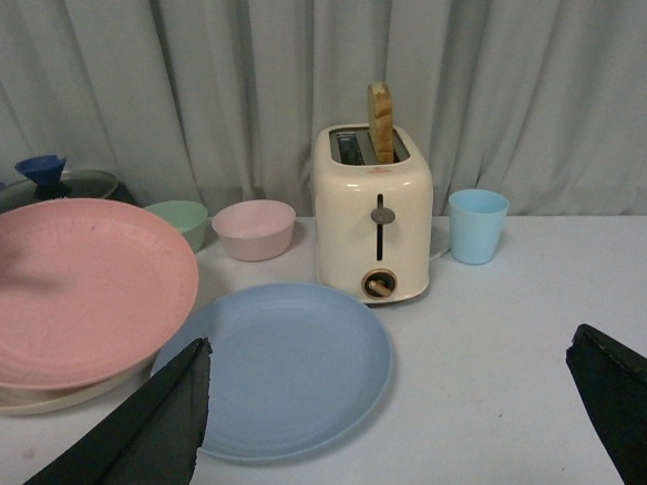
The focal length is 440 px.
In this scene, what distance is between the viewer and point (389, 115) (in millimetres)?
489

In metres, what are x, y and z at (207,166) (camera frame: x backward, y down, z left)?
(-0.673, -0.115, 0.175)

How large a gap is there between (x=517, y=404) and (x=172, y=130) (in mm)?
554

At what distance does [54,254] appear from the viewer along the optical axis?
1.545ft

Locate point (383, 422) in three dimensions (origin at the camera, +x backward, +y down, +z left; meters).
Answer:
(-0.382, 0.157, -0.053)

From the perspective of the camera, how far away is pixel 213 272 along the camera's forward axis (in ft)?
1.950

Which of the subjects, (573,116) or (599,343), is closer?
(599,343)

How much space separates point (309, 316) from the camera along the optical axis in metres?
0.496

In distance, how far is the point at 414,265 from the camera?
0.488 meters

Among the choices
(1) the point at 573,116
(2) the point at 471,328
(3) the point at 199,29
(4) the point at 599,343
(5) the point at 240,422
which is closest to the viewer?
(4) the point at 599,343

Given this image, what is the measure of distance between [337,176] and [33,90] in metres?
0.467

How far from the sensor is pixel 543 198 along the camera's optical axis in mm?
686

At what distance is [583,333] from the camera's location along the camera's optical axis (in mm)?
94

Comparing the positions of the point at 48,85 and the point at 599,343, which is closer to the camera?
the point at 599,343

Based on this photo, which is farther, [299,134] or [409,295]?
[299,134]

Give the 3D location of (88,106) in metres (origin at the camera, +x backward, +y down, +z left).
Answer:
(-0.619, -0.189, 0.327)

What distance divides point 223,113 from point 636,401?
0.607 m

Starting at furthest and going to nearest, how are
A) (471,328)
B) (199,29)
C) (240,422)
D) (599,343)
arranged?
(199,29)
(471,328)
(240,422)
(599,343)

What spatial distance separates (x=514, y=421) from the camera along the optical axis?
0.379 m

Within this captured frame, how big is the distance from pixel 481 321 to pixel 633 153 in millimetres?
375

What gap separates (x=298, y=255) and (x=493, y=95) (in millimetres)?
342

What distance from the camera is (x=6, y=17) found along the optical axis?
22.28 inches

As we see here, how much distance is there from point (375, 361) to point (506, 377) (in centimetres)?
13.0
